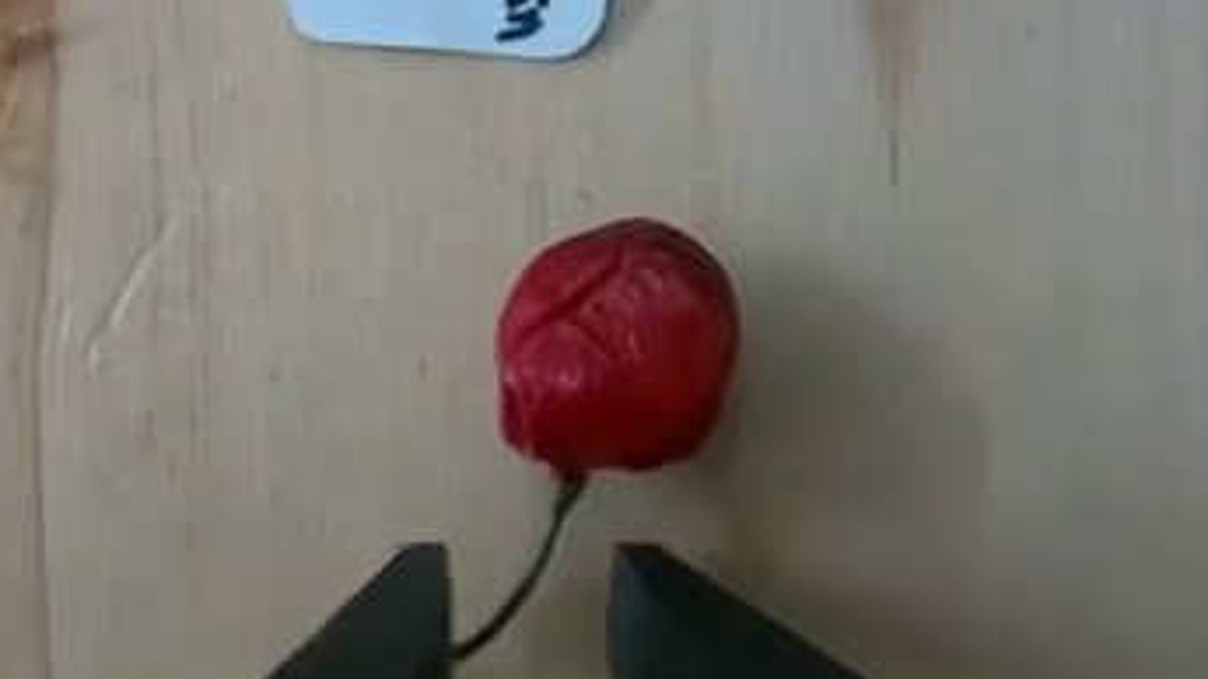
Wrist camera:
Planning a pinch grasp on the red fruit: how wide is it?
Approx. 2.1 cm
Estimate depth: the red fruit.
Approx. 9.8 cm
